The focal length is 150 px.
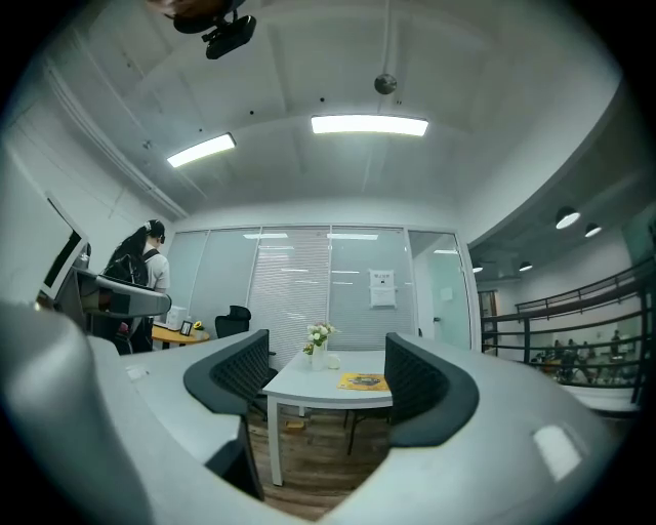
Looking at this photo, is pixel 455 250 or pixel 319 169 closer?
pixel 455 250

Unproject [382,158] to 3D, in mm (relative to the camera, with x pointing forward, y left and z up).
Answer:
(2119, -882, 1593)

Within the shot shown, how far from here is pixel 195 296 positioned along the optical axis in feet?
6.430

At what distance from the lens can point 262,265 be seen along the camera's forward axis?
6.769ft

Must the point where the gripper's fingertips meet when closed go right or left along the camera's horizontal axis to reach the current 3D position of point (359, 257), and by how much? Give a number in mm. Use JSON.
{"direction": "right", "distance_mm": 432}

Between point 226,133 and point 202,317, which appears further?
point 202,317

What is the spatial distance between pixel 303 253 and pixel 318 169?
161.6cm

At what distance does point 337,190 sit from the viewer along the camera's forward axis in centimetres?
241.2

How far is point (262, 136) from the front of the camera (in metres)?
1.961

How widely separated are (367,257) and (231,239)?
6.911ft

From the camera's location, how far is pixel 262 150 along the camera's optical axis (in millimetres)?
2180

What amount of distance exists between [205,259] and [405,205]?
334.8cm

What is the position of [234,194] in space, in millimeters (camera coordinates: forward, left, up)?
(2586, 1776, 1245)

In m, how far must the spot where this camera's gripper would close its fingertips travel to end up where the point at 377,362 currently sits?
1.309

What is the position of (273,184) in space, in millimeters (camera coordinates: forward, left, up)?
(2570, 976, 1365)

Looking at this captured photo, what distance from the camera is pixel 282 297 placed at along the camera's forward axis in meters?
1.900

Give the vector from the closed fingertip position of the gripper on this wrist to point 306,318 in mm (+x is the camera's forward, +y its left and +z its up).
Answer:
(1688, 234, -662)

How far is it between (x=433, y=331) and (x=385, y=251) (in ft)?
5.837

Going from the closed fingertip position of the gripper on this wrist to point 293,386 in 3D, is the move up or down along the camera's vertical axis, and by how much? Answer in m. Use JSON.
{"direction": "down", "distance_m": 0.592}

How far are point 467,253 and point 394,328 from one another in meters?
1.659

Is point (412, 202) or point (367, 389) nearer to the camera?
point (367, 389)

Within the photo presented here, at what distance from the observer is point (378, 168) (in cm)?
228.1

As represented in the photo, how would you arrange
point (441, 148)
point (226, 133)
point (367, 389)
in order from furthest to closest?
point (441, 148) → point (226, 133) → point (367, 389)

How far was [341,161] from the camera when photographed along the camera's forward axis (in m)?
2.375

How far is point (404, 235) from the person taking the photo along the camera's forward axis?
6.826 ft

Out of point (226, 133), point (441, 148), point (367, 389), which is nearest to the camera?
point (367, 389)

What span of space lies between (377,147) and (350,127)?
37.90 inches
